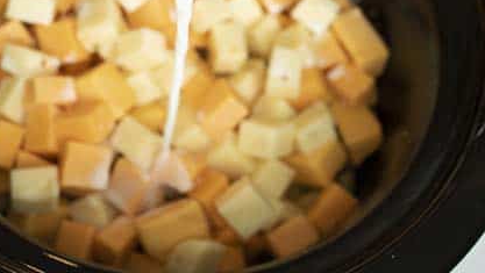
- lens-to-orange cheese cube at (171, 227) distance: 43.0 cm.
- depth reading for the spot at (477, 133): 39.0 cm.
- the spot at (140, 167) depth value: 45.1 cm.
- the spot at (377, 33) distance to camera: 47.1 cm.
